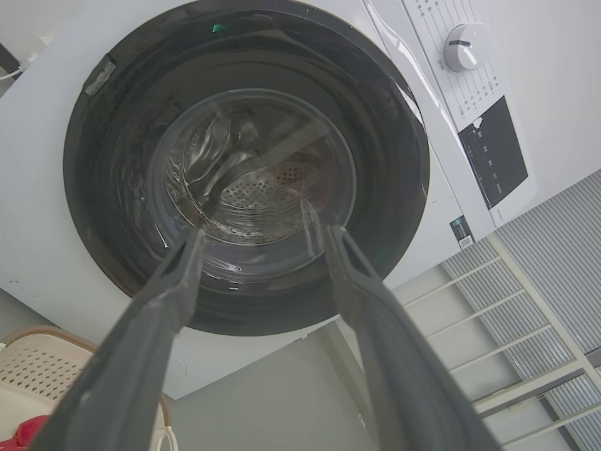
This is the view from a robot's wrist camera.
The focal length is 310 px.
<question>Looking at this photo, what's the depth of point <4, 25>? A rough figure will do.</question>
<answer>The camera is 0.74 m from point <4, 25>.</answer>
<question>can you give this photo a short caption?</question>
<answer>a gripper reaching toward the round door of a white front-loading washing machine.</answer>
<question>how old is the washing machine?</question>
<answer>can't tell from the photo</answer>
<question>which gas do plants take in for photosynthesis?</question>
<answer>carbon dioxide</answer>
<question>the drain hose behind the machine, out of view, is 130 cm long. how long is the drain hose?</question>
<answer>130 cm</answer>
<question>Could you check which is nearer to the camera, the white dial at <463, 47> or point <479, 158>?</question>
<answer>Looks like the white dial at <463, 47>.</answer>
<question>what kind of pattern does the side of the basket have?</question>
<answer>it's covered in rows of small holes.</answer>
